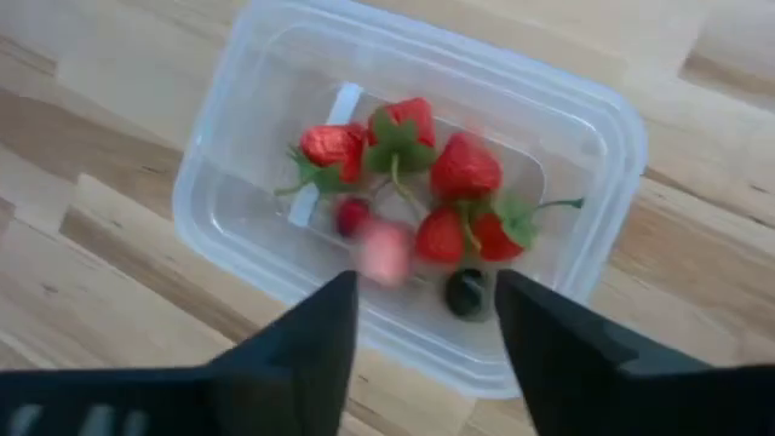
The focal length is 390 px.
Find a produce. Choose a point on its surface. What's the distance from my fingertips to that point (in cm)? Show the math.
Where the fingertips would meet: pixel (433, 285), depth ≈ 10.9 cm
Produce: pixel (463, 166), depth ≈ 17.2 cm
Forward = object depth - fingertip depth = 17.2 - 10.9 = 6.3 cm
Right of the fingertips ≈ 1.9 cm
Down from the fingertips ≈ -4.2 cm
Total distance = sqrt(forward^2 + right^2 + down^2) = sqrt(6.3^2 + 1.9^2 + (-4.2)^2) = 7.8 cm
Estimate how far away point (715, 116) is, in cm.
17.7
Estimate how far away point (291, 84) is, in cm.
21.2
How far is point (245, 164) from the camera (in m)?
0.202
